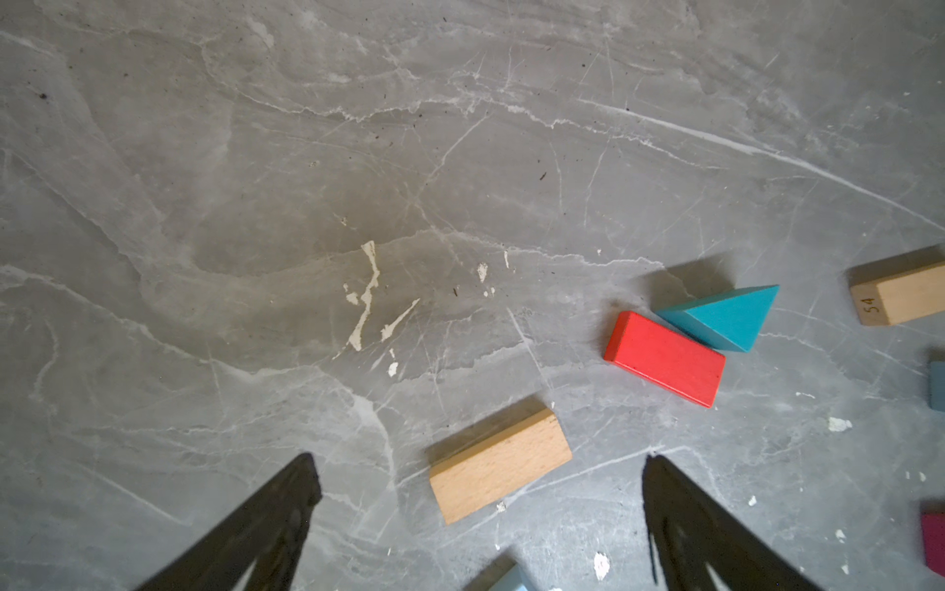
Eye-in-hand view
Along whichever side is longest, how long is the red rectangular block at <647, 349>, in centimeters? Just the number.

6.2

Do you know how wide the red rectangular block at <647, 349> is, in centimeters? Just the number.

2.9

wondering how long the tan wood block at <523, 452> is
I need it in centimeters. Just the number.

7.3

